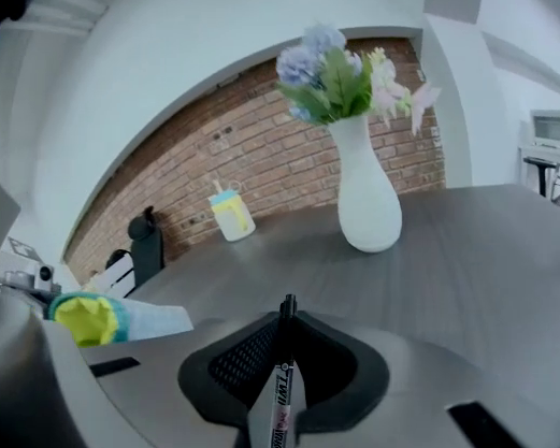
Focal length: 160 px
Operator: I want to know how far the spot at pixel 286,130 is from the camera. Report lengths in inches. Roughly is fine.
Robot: 28
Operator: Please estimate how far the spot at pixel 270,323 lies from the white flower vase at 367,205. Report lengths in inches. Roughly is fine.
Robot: 8
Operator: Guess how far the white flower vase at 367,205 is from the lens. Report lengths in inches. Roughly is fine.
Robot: 9
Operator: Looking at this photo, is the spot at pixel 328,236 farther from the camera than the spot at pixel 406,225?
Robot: Yes.
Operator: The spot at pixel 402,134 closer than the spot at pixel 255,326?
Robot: No.
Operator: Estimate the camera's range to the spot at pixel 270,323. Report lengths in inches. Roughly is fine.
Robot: 4
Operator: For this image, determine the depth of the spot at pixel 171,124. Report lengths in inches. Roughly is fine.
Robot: 30
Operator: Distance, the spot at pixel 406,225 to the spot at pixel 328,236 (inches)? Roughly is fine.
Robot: 7
